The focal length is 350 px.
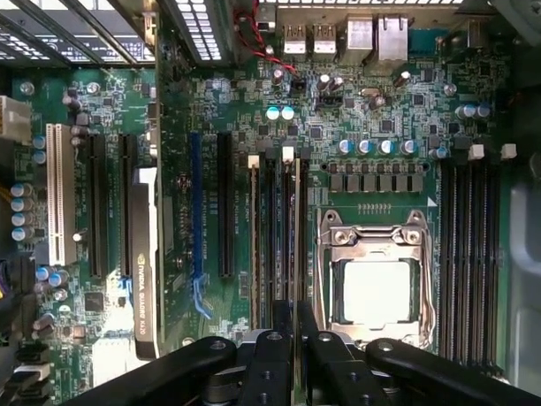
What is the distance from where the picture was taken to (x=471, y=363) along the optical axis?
228mm

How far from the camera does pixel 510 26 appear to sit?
8.24 inches

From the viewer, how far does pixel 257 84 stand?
0.22m

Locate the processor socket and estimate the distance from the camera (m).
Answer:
(372,290), 0.221 m

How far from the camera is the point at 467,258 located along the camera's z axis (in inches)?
8.88

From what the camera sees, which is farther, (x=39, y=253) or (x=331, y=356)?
(x=39, y=253)

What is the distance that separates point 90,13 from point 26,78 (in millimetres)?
97

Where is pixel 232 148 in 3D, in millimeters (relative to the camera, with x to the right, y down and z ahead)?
(-24, -35, 220)

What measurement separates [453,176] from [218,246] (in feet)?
0.51

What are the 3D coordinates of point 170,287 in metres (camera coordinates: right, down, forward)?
(-0.047, 0.040, 0.163)

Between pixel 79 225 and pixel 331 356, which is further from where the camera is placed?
pixel 79 225

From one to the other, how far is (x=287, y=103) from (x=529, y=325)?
0.675ft

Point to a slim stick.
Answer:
(255, 245)

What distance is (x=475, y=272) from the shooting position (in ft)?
0.74

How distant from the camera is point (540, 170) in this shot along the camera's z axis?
8.15 inches

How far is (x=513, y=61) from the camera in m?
0.23

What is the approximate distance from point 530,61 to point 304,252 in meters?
0.18

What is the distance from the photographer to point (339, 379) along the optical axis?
0.271 feet
